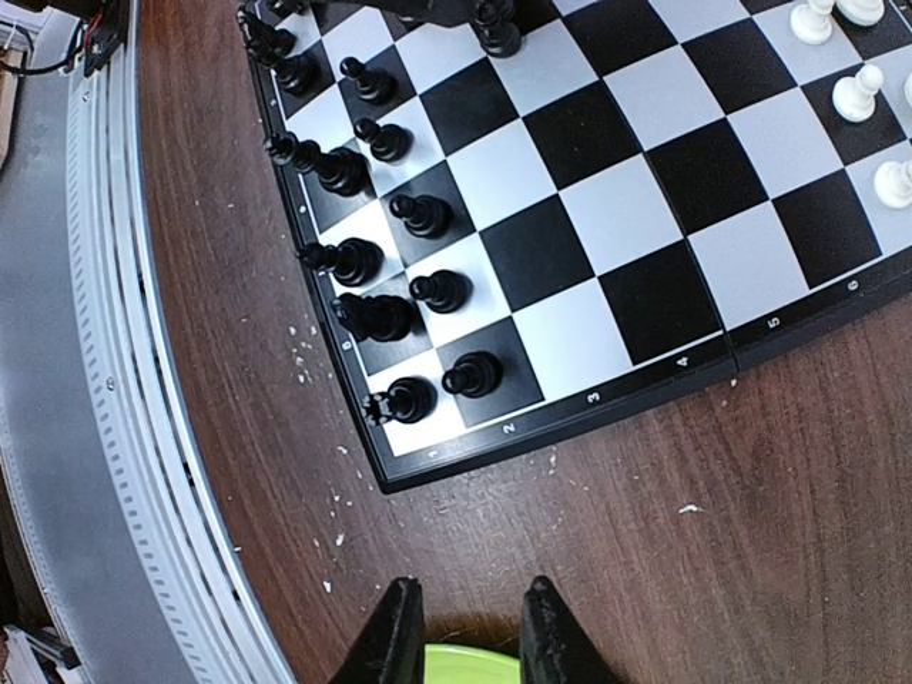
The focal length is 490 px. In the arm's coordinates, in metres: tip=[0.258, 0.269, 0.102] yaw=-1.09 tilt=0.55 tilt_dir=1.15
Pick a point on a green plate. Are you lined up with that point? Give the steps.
Green plate: pixel (448, 663)
Going straight down, the gripper lands at: (556, 482)
Offset right in the image ≈ -0.047 m
Offset up in the image ≈ -0.094 m
Image right, in the arm's axes = (cos(yaw), sin(yaw)) = (cos(-1.09), sin(-1.09)) = (0.462, -0.887)
Image up, in the arm's axes = (-sin(yaw), cos(yaw)) = (0.887, 0.462)
Move = offset right × image right + offset up × image up = -0.047 × (0.462, -0.887) + (-0.094) × (0.887, 0.462) = (-0.105, -0.002) m
Goal = tip + move = (0.258, 0.269) + (-0.105, -0.002) = (0.153, 0.267) m
Length of the move = √((-0.105)² + (-0.002)²) = 0.105 m
Lined up (within 0.02 m)? 0.105 ≥ 0.02, so no
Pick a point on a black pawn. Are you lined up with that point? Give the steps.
Black pawn: pixel (391, 141)
Going straight down, the gripper lands at: (556, 482)
Offset right in the image ≈ -0.055 m
Offset up in the image ≈ 0.131 m
Image right, in the arm's axes = (cos(yaw), sin(yaw)) = (cos(-1.09), sin(-1.09)) = (0.462, -0.887)
Image up, in the arm's axes = (-sin(yaw), cos(yaw)) = (0.887, 0.462)
Move = offset right × image right + offset up × image up = -0.055 × (0.462, -0.887) + 0.131 × (0.887, 0.462) = (0.091, 0.109) m
Goal = tip + move = (0.258, 0.269) + (0.091, 0.109) = (0.349, 0.378) m
Length of the move = √(0.091² + 0.109²) = 0.142 m
Lined up (within 0.02 m)? 0.142 ≥ 0.02, so no
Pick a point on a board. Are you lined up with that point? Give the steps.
Board: pixel (653, 177)
Going straight down, the gripper lands at: (556, 482)
Offset right in the image ≈ 0.039 m
Offset up in the image ≈ 0.107 m
Image right, in the arm's axes = (cos(yaw), sin(yaw)) = (cos(-1.09), sin(-1.09)) = (0.462, -0.887)
Image up, in the arm's axes = (-sin(yaw), cos(yaw)) = (0.887, 0.462)
Move = offset right × image right + offset up × image up = 0.039 × (0.462, -0.887) + 0.107 × (0.887, 0.462) = (0.113, 0.015) m
Goal = tip + move = (0.258, 0.269) + (0.113, 0.015) = (0.371, 0.284) m
Length of the move = √(0.113² + 0.015²) = 0.114 m
Lined up (within 0.02 m)? 0.114 ≥ 0.02, so no
